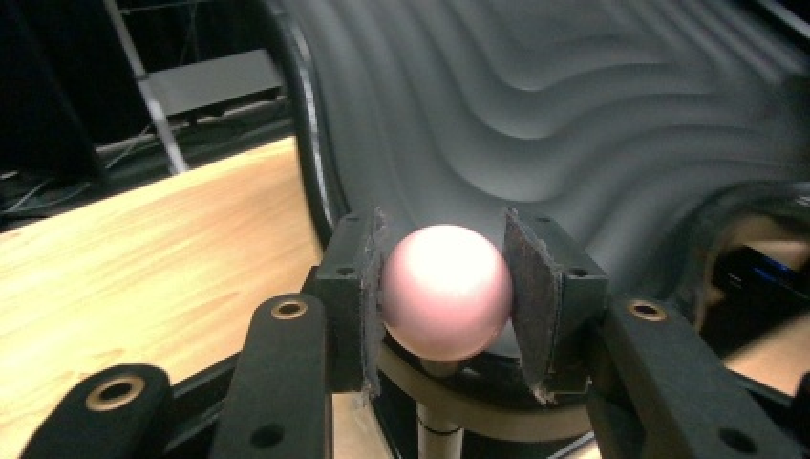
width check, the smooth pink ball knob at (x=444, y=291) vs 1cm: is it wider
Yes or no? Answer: yes
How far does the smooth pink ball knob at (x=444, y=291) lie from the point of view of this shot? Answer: Estimated at 3.2in.
